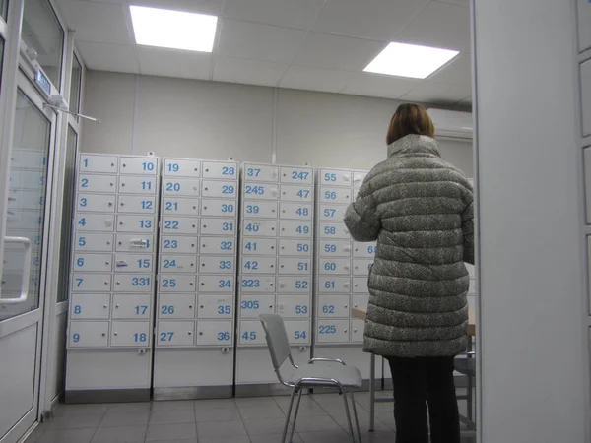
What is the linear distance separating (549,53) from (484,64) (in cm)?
19

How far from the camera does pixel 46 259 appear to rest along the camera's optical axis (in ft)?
9.96

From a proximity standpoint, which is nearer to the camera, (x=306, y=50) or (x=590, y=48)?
(x=590, y=48)

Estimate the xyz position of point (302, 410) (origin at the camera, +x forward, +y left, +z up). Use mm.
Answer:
(3348, -59, -1507)

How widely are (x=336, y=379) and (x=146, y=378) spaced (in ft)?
6.33

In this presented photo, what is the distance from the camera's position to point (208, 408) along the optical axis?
11.0 feet

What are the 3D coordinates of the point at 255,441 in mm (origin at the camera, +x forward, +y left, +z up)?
(2719, 259, -1428)

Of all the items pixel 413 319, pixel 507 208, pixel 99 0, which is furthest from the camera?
pixel 99 0

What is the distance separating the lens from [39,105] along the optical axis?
9.08 ft

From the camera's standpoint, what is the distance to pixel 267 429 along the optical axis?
2.93 m

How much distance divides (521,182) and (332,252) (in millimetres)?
3040

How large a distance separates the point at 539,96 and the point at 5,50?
8.03 feet

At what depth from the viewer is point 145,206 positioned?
11.6ft

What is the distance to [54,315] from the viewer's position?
3143 mm

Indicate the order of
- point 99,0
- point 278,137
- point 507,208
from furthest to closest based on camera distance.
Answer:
point 278,137 > point 99,0 > point 507,208

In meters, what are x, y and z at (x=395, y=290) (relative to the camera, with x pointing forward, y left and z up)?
(1.41, -0.34, -0.23)

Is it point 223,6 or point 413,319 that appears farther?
point 223,6

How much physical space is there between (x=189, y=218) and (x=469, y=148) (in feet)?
11.2

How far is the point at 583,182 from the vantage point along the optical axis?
73cm

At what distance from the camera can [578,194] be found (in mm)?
736

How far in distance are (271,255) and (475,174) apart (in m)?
2.84

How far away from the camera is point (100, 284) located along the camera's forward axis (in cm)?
342
